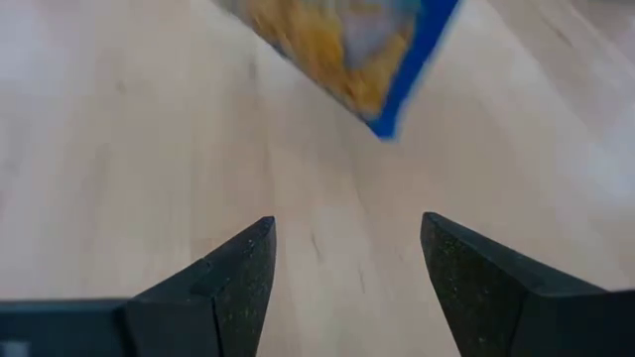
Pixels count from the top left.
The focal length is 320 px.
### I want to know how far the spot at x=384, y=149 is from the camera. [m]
Its depth is about 0.207 metres.

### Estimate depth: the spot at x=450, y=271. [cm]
The camera is 8.7 centimetres from the spot at x=450, y=271.

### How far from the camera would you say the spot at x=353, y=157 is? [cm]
About 20.1 centimetres.

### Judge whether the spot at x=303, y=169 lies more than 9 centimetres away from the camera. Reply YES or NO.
YES

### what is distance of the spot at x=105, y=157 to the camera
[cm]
The depth is 18.1 centimetres.

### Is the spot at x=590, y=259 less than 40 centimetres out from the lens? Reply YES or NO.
YES

